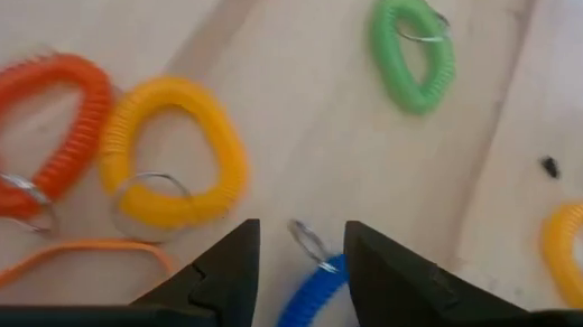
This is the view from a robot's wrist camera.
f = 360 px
Along the viewing direction, how far away is the surface at [309, 157], in mm? Roughly is fine.
145
For this image, determine the depth of the surface at [518, 80]. Report lengths in mm. Roughly is fine.
191
How far does the surface at [412, 37] lie from the point of view of this shot, in mm? Roughly is fine.
174
How far into the scene is the surface at [170, 268], counting from the camera, in mm? Roughly is fine.
119
